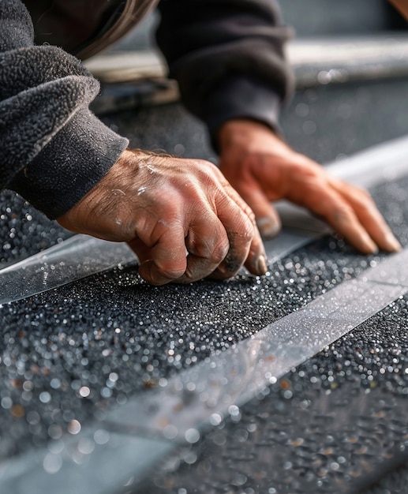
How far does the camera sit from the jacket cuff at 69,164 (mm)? It's roughly 771 mm from the lens.
